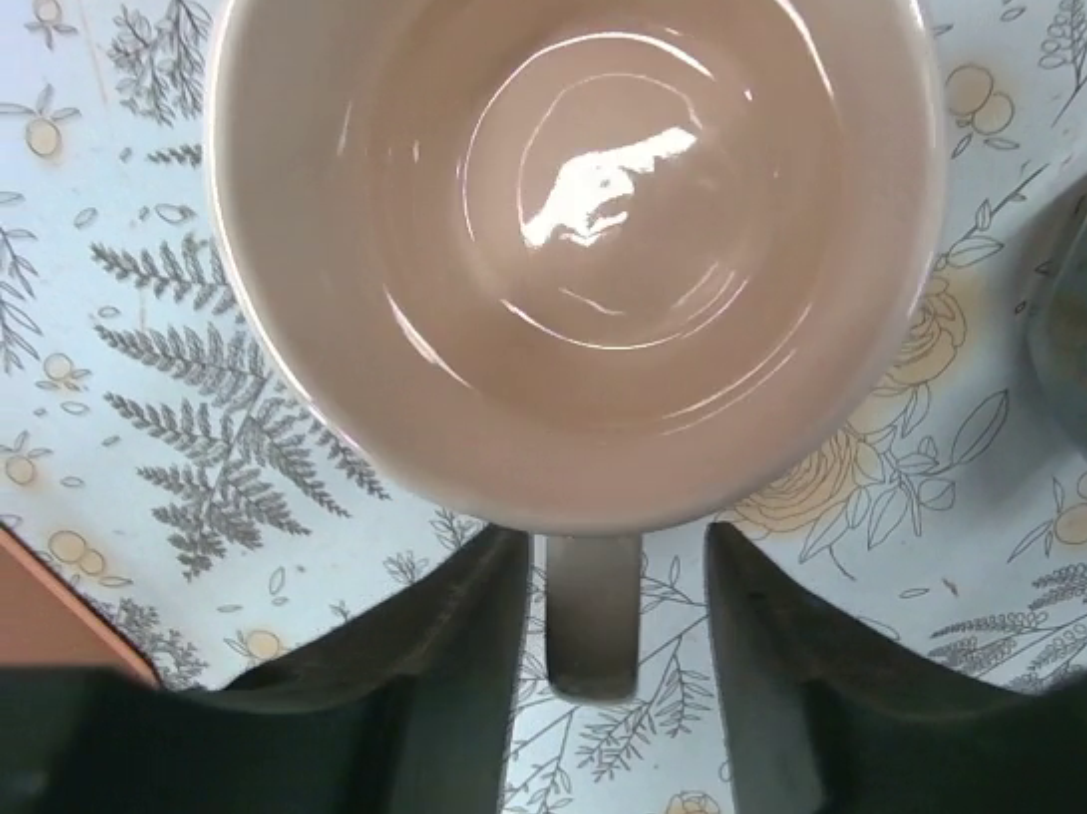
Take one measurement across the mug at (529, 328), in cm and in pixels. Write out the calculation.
Actual size ≈ 8.4 cm
Endpoints: (256, 328), (906, 328)
Size in the image = 906 - 256 = 650 px
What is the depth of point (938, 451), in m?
0.19
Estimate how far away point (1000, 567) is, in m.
0.20
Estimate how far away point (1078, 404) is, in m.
0.14
